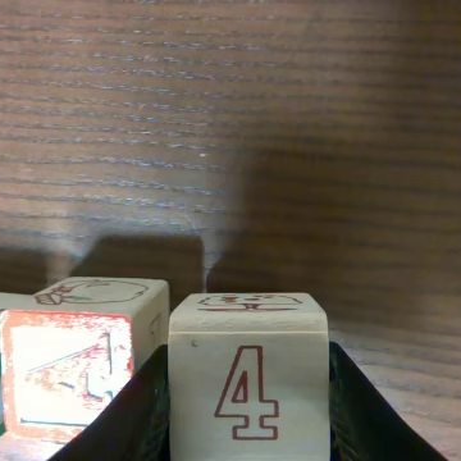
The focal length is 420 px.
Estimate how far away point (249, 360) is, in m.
0.080
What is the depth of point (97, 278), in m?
0.116
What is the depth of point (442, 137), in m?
0.106
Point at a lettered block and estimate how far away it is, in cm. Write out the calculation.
Location: (247, 338)
Endpoints: (169, 377), (327, 377)
Apparent span = 327 - 169 = 158 px
True span ≈ 3.1 cm
Depth = focal length × true span / apparent span = 420 × 3.1 / 158 = 8.2 cm
